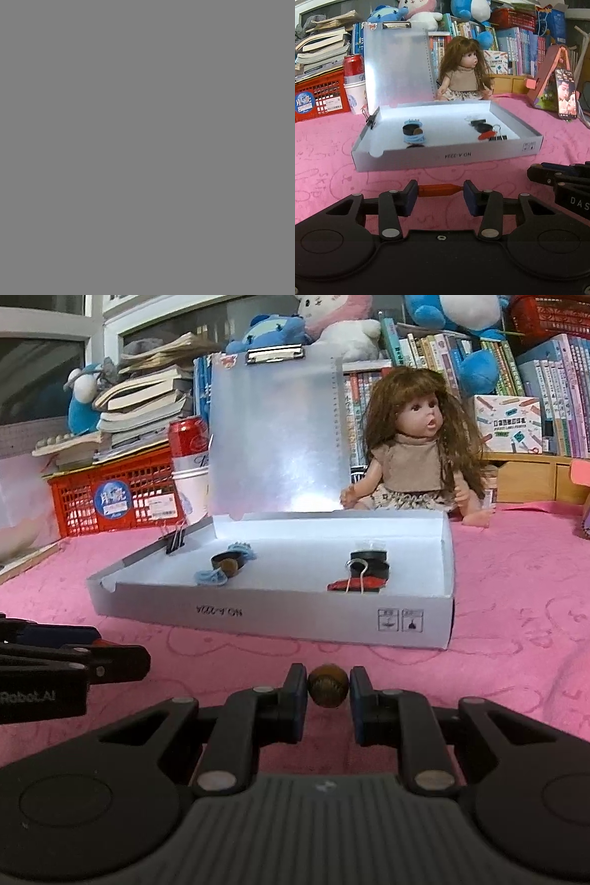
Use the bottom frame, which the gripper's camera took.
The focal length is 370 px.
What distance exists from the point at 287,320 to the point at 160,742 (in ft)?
2.310

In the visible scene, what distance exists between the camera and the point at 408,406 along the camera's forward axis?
1.436 ft

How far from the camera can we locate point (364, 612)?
0.216 m

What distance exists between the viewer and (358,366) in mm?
528

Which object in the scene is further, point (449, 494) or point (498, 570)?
point (449, 494)

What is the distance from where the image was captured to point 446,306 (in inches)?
18.33

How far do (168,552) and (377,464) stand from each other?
31.9 cm

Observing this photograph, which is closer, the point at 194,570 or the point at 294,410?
the point at 194,570

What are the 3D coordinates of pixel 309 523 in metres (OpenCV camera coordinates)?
(0.016, -0.080, 0.446)

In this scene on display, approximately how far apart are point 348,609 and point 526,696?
0.373 ft

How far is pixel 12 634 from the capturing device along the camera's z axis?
17.4 cm

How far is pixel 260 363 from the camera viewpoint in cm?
54.5

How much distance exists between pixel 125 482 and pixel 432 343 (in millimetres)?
626

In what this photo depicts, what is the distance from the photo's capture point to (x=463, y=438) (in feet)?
1.497

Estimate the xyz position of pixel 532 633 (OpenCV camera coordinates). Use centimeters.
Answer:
(15.7, 3.0, 21.1)

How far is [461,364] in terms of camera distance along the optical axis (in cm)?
49.2

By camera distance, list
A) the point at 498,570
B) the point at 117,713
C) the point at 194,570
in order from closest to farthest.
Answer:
1. the point at 117,713
2. the point at 498,570
3. the point at 194,570

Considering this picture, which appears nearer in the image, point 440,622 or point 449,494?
point 440,622

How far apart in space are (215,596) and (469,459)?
40.8cm

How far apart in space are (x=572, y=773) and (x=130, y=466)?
74.4 cm

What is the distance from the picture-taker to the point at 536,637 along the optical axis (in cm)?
20.6

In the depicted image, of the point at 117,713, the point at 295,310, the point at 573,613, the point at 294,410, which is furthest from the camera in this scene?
the point at 295,310

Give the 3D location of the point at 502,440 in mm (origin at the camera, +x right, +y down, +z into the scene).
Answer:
(331, -243, 501)
